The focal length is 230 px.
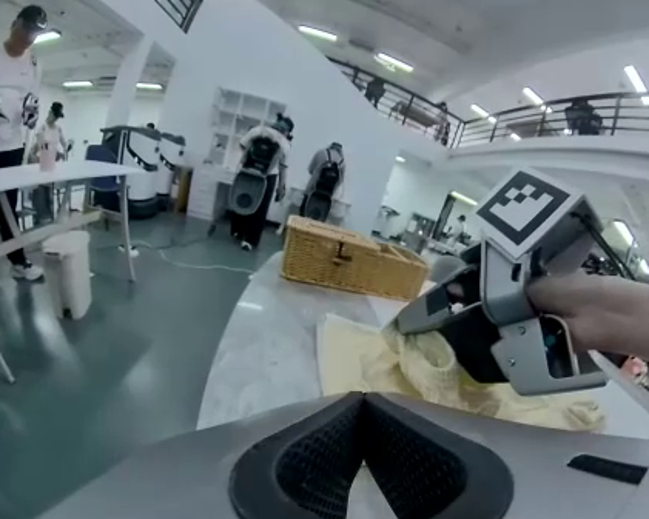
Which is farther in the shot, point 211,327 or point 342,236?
point 211,327

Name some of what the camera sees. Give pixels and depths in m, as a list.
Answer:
- cloth [432, 361]: 0.187 m

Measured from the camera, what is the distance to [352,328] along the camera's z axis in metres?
0.29

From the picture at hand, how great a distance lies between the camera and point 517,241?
0.395 ft

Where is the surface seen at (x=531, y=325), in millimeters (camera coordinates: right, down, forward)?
(131, 41, 111)

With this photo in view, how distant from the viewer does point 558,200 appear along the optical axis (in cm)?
10.4

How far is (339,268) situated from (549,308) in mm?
349

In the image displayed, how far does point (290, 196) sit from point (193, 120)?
6.356ft

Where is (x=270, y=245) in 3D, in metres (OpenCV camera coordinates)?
(-0.693, -0.181, 3.011)

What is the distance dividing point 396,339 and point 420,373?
0.177 ft

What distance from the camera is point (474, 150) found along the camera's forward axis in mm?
4075

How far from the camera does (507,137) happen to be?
11.827ft

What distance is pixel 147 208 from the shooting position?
262.7cm

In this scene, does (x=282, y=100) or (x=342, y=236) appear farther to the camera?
(x=282, y=100)

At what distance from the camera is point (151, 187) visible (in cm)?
271.8

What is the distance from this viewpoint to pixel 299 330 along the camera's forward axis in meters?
0.30

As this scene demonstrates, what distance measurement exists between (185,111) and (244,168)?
1.88m

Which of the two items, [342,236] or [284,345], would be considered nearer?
[284,345]
